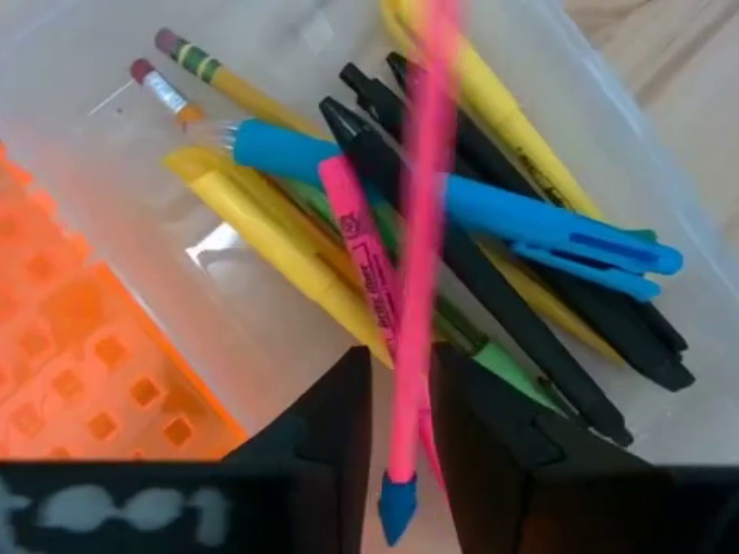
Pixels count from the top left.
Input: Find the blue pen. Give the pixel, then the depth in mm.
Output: (464, 200), 138 millimetres
